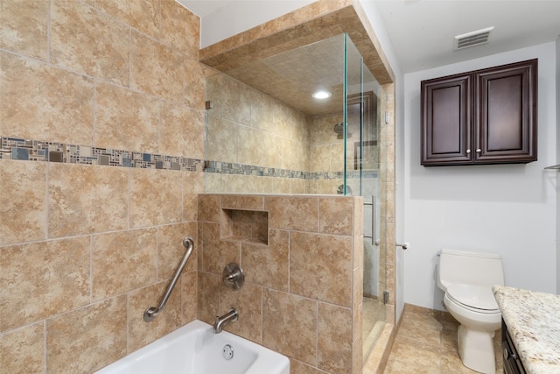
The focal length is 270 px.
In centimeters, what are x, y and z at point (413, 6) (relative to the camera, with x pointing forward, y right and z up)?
(177, 87, 118)

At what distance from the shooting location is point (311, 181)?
1.60 metres

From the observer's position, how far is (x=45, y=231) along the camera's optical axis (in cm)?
113

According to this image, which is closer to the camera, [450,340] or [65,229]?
[65,229]

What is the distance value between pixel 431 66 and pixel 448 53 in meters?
0.24

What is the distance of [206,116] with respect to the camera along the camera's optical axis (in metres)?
1.88

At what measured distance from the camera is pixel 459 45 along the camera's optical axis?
2250mm

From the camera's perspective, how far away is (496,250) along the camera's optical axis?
242 centimetres

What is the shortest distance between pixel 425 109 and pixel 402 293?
180 cm

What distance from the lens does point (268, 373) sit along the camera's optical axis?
1.30m

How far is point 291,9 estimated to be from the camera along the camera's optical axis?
4.95ft

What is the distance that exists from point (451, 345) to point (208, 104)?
2.68 meters

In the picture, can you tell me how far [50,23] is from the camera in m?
1.15

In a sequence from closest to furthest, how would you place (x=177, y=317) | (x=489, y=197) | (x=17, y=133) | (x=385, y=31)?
(x=17, y=133), (x=177, y=317), (x=385, y=31), (x=489, y=197)

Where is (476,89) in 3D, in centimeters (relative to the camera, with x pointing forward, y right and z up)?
(225, 162, 80)

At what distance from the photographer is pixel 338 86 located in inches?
56.7

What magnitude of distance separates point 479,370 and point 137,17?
313 cm

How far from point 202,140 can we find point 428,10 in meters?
1.75

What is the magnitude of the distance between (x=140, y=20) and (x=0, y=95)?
0.78 m

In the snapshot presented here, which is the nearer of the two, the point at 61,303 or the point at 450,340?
the point at 61,303

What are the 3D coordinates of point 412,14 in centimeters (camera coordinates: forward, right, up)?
(186, 91, 118)

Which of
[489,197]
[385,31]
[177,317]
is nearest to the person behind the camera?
[177,317]

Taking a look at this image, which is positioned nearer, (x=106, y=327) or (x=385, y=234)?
(x=106, y=327)
